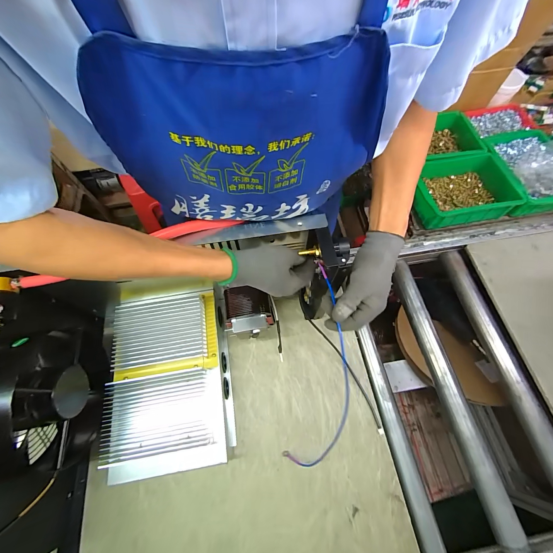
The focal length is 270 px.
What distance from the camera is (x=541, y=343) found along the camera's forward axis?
29.63 inches

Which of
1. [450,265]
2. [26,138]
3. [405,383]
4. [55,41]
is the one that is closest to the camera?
[55,41]

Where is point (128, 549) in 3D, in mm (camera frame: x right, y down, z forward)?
(-253, 468, 455)

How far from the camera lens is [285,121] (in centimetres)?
20.9

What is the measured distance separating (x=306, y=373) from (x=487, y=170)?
732 millimetres

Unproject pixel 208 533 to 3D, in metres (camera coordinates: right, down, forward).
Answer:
(-0.117, 0.441, 0.455)

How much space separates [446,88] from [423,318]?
1.655ft

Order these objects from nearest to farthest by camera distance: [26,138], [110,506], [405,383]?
[26,138] → [110,506] → [405,383]

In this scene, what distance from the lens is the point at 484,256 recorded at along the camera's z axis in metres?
0.685

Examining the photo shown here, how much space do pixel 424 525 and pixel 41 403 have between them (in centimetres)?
68.3

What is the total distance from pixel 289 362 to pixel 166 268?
14.54 inches

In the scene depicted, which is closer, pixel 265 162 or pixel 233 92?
pixel 233 92

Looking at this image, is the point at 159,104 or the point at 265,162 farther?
the point at 265,162

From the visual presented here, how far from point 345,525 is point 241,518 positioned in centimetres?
18.4

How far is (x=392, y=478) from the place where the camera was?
500mm

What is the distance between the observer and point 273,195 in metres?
0.296

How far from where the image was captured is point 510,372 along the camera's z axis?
597mm

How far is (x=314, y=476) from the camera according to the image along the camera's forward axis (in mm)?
498

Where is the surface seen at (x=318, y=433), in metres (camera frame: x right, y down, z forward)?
(0.084, 0.311, 0.524)

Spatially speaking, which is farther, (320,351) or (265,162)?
(320,351)

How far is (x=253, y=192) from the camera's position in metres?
0.287

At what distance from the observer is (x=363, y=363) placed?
58.8cm

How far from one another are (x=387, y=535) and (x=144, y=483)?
1.464ft
